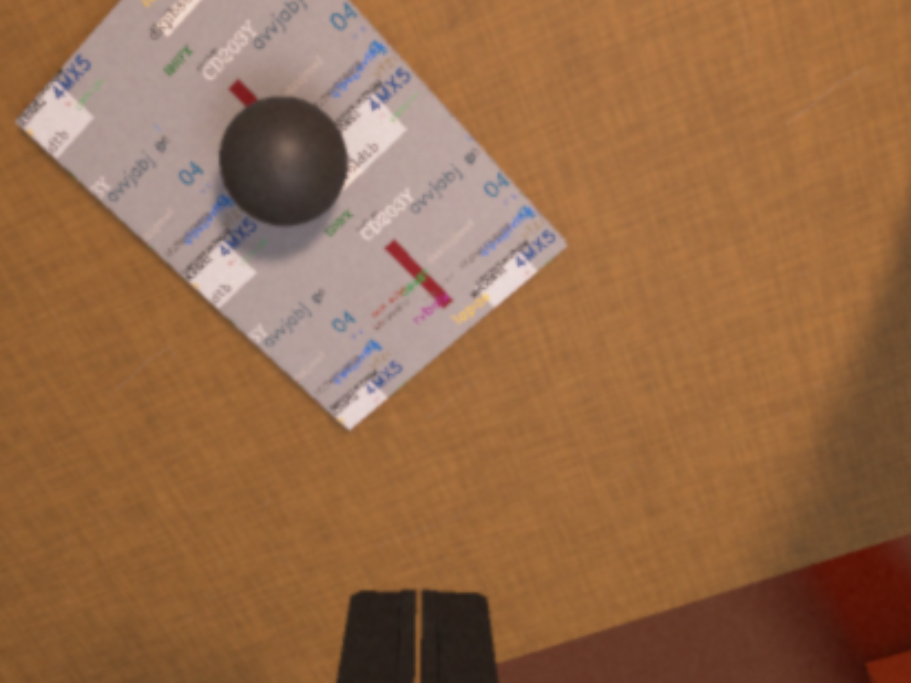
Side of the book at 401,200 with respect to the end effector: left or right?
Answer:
left
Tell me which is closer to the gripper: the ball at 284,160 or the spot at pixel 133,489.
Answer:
ball at 284,160
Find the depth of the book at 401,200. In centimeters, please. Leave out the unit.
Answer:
43.6
